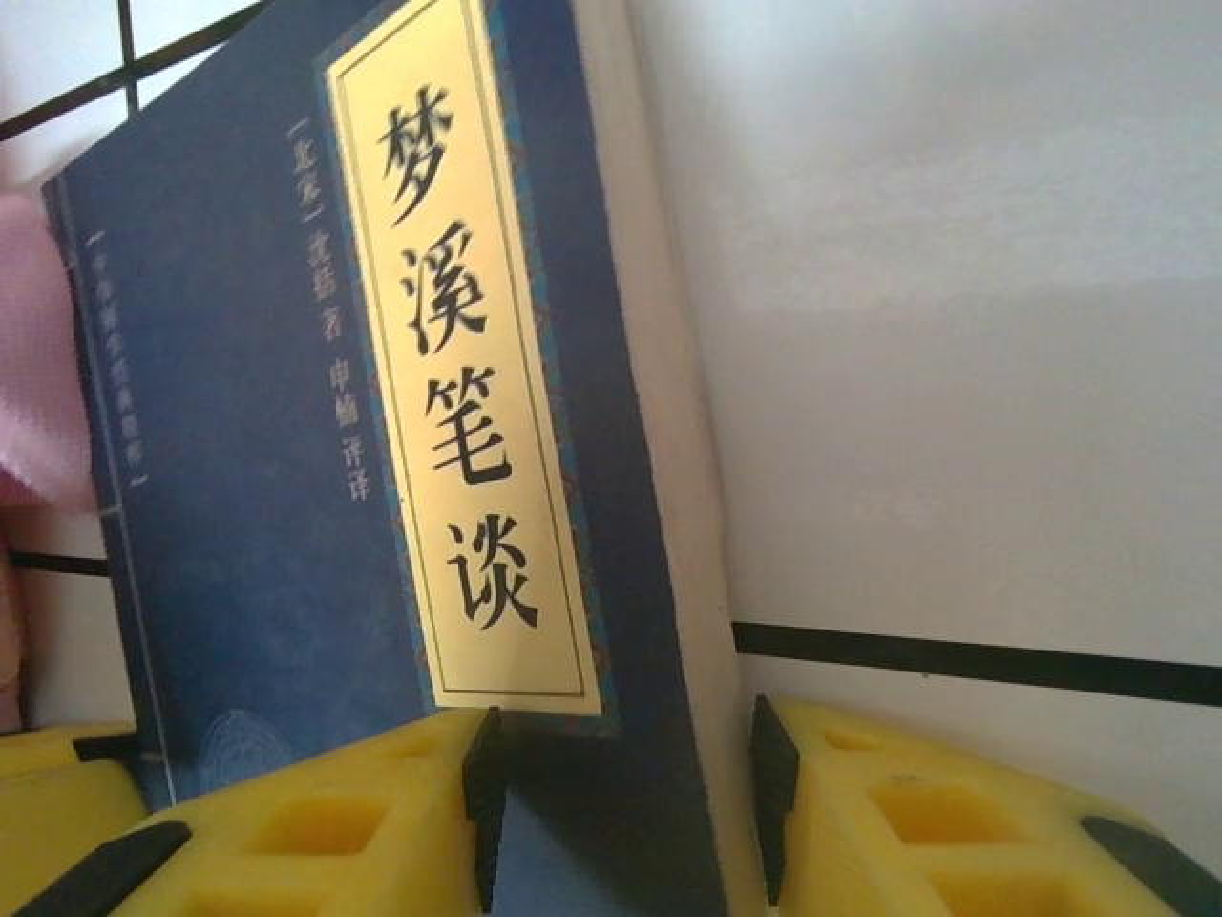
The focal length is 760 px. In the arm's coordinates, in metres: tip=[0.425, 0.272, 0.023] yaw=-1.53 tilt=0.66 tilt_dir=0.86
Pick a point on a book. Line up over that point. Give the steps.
Book: pixel (251, 478)
Where the gripper would land: (627, 745)
Error right in the picture ~ -0.069 m
Error up in the picture ~ 0.033 m
Picture right, in the arm's axes = (cos(yaw), sin(yaw)) = (cos(-1.53), sin(-1.53)) = (0.041, -0.999)
Picture up, in the arm's axes = (-sin(yaw), cos(yaw)) = (0.999, 0.041)
Move = error right * picture right + error up * picture up = -0.069 * (0.041, -0.999) + 0.033 * (0.999, 0.041) = (0.030, 0.070) m
Goal = tip + move = (0.425, 0.272) + (0.030, 0.070) = (0.455, 0.342) m
Distance to move = sqrt(0.030**2 + 0.070**2) = 0.076 m
Lined up before moving (within 0.02 m)? 0.076 >= 0.02, so no
